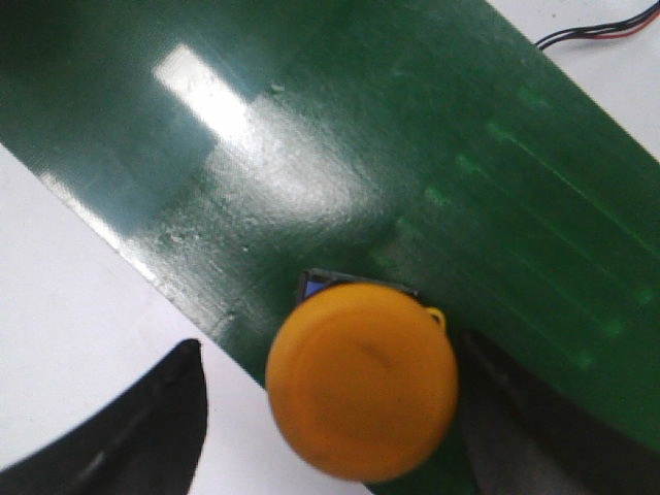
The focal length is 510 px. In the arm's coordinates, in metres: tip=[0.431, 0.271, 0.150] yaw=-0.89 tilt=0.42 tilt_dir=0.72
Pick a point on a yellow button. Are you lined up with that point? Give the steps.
Yellow button: at (363, 375)
Where the gripper would land: (339, 374)
Offset right in the picture: about 0.005 m
Offset up in the picture: about 0.001 m
Picture right, in the arm's axes = (cos(yaw), sin(yaw)) = (cos(-0.89), sin(-0.89)) = (0.629, -0.777)
Picture up, in the arm's axes = (-sin(yaw), cos(yaw)) = (0.777, 0.629)
Move = offset right * picture right + offset up * picture up = 0.005 * (0.629, -0.777) + 0.001 * (0.777, 0.629) = (0.004, -0.003) m
Target = tip + move = (0.431, 0.271) + (0.004, -0.003) = (0.435, 0.268) m
Distance to move = sqrt(0.004^2 + (-0.003)^2) = 0.005 m
Lined up (within 0.02 m)? 0.005 < 0.02, so yes
